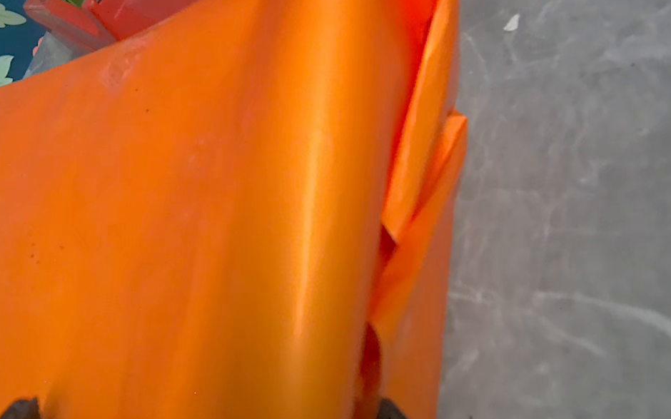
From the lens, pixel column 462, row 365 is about 14.0cm away.
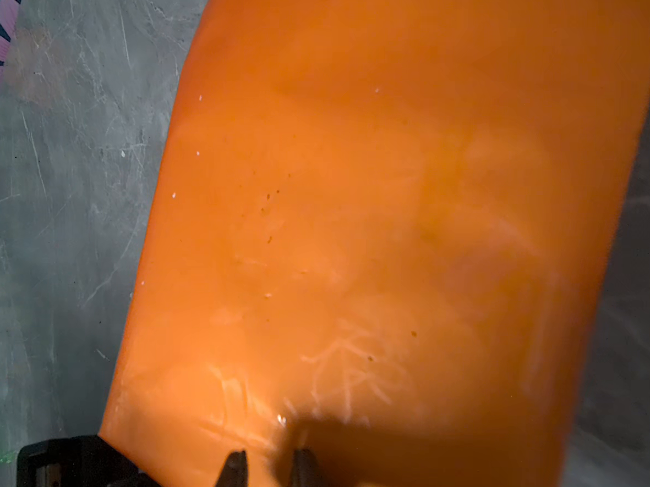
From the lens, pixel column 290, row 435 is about 9.1cm away.
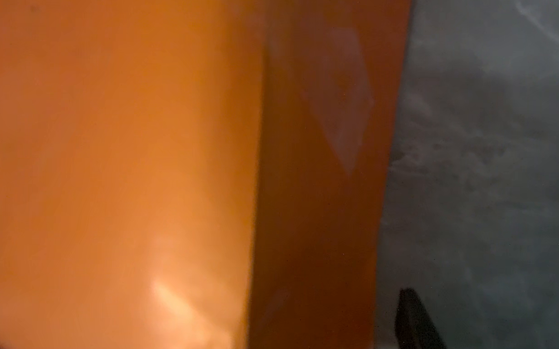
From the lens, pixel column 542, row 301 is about 7.7cm away.
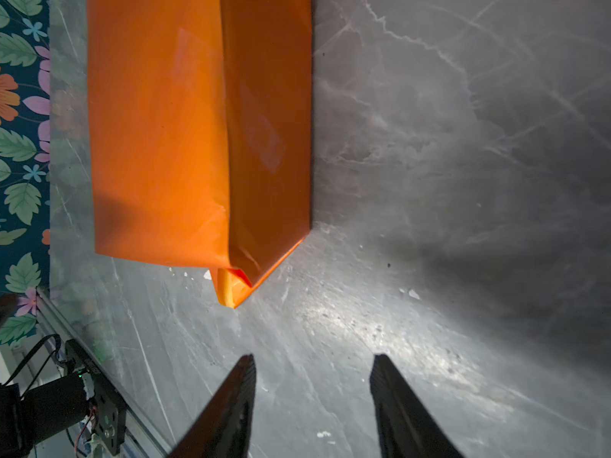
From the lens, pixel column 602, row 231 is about 9.5cm away.
